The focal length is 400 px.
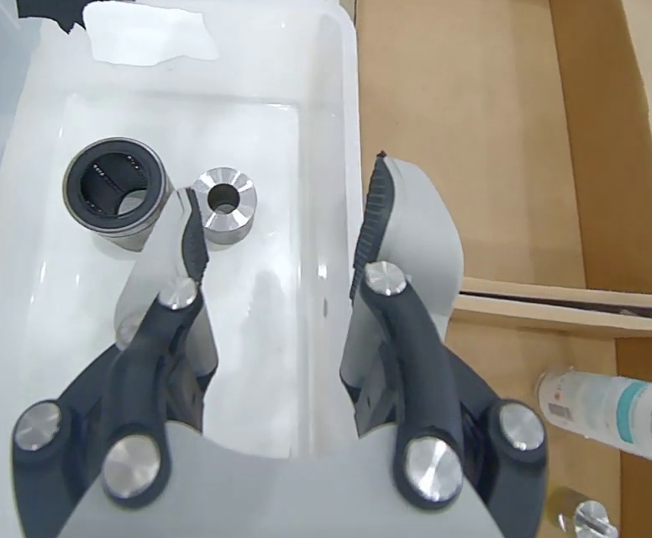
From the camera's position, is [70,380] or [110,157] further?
[70,380]

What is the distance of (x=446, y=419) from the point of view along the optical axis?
0.071 m

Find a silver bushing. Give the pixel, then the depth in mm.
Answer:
(224,203), 237 mm

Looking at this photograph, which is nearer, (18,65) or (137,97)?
(18,65)

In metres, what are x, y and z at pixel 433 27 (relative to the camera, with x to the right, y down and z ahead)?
(0.093, -0.206, 0.319)

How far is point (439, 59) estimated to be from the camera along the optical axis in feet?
1.039

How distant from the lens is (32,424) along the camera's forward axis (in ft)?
0.233

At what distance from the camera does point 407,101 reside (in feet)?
1.006

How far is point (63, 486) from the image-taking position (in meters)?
0.066

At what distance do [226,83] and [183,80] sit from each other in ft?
0.097

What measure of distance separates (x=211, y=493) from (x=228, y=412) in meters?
0.217

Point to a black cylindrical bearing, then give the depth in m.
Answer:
(113,186), 0.229 m

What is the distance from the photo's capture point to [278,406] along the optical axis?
271 mm

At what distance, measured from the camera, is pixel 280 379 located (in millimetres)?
273

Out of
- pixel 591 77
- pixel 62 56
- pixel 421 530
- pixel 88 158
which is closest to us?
pixel 421 530

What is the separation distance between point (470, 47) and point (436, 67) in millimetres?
41

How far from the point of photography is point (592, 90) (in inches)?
12.14

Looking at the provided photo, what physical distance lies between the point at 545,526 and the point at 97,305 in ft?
1.076

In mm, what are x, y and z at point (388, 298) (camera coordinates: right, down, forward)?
(13, 6, 90)

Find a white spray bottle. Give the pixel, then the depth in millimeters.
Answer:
(626, 404), 233 millimeters
